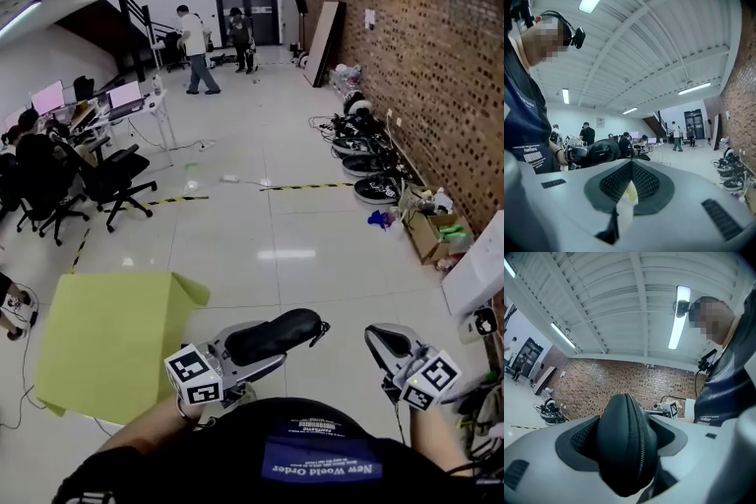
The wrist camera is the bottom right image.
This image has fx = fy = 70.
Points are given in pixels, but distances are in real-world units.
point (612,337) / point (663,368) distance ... 5.7 ft.
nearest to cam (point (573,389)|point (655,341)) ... Point (655,341).
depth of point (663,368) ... 6.5 ft.
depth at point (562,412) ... 5.9 ft.
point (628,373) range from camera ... 6.8 ft.
